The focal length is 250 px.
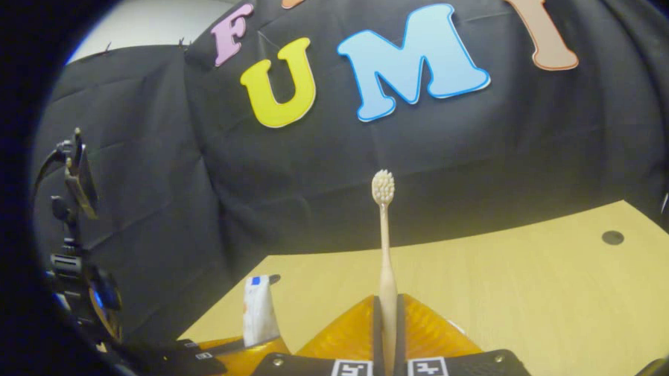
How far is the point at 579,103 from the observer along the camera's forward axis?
0.29 metres

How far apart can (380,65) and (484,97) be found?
0.916 ft

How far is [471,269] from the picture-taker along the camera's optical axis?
1.206 ft

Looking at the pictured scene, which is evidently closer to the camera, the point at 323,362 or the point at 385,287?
the point at 323,362

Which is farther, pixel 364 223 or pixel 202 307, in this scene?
pixel 202 307

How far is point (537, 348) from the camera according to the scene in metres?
0.14

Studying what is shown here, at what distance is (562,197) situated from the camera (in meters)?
0.38

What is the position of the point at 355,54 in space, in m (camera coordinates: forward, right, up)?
(0.567, 0.036, 0.418)

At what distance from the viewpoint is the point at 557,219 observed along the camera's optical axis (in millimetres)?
366

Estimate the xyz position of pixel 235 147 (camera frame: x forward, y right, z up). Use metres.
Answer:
(0.894, -0.403, 0.184)

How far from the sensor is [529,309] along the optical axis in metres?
0.21

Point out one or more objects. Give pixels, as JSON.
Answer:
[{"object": "upright toothbrush", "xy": [384, 249]}]

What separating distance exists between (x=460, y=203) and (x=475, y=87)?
325mm

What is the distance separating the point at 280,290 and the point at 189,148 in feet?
2.82

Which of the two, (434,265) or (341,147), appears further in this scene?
(341,147)

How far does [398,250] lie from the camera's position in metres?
0.54

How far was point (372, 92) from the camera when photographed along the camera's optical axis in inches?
22.59

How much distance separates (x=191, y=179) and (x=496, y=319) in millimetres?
1185
